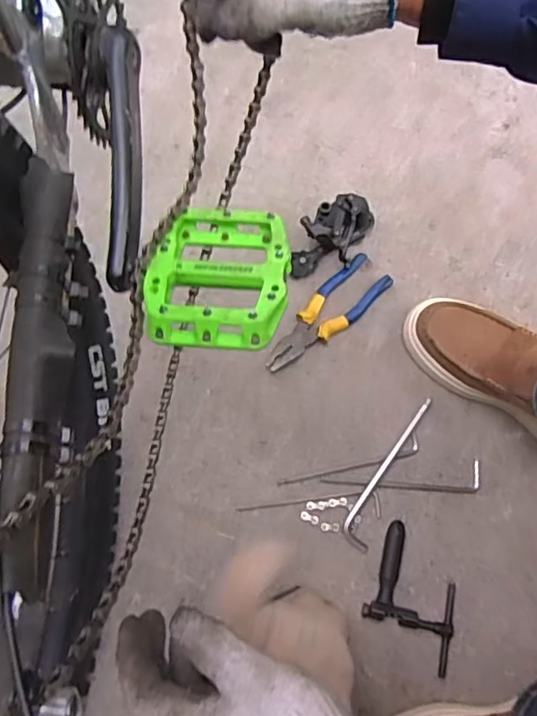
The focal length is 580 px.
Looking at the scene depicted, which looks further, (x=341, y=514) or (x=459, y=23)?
(x=341, y=514)

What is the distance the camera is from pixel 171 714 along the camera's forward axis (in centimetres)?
35.0

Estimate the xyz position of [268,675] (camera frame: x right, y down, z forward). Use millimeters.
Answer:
(0, 183, 342)

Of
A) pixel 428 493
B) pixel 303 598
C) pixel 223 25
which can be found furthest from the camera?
pixel 428 493

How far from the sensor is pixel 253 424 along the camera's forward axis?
0.70 m

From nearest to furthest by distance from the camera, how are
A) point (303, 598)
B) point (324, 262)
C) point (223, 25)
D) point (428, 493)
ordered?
point (223, 25)
point (303, 598)
point (428, 493)
point (324, 262)

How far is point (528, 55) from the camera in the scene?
40.4 cm

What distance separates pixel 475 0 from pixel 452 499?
50.6 cm

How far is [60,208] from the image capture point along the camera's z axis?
381 mm

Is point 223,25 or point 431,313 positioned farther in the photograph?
point 431,313

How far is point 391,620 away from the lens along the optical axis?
64.1 cm

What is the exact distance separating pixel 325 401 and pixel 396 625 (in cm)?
25.8

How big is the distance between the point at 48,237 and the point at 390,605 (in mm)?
501

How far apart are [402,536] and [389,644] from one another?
11.3cm

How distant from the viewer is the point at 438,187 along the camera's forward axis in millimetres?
797

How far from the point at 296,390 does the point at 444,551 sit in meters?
0.25

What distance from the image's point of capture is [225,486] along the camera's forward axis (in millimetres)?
681

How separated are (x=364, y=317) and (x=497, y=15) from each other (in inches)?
15.64

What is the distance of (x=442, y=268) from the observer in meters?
0.76

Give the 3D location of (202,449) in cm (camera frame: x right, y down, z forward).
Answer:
(-7.8, 10.8, 69.3)

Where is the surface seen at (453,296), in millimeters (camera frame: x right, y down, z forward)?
(238, -79, 739)

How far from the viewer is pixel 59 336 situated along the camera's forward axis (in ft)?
1.17

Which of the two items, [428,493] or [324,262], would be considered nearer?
[428,493]
